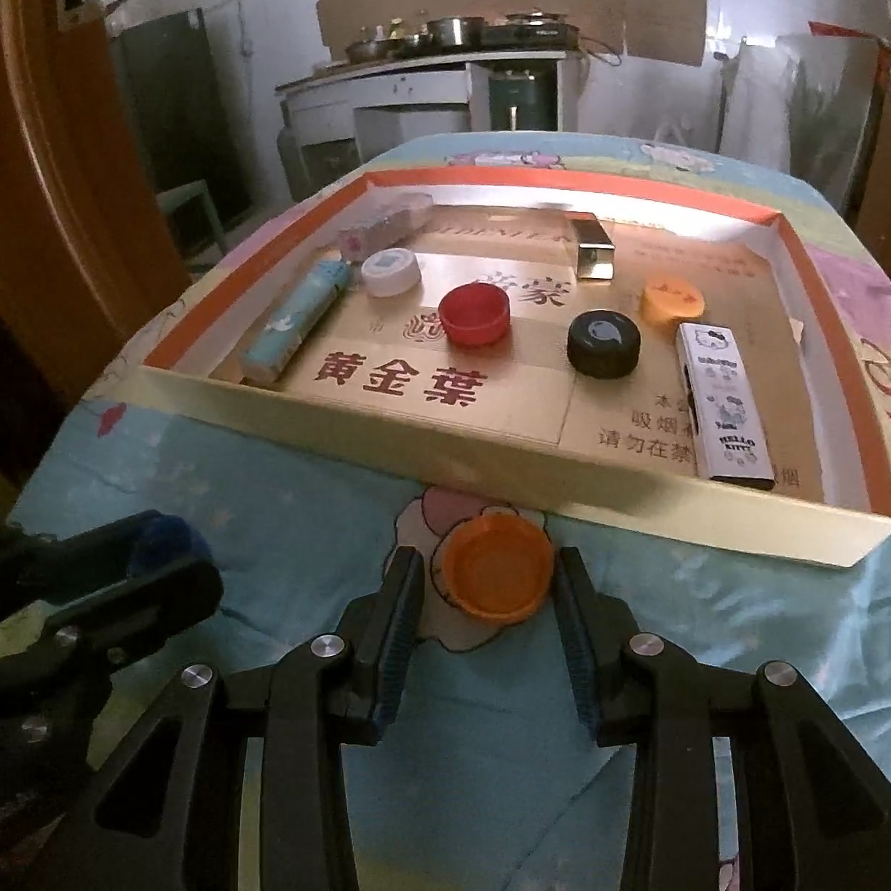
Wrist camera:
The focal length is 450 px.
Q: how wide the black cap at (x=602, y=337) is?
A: I'd say 2.9 cm.
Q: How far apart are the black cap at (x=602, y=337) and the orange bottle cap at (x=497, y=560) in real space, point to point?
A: Approximately 9.6 cm.
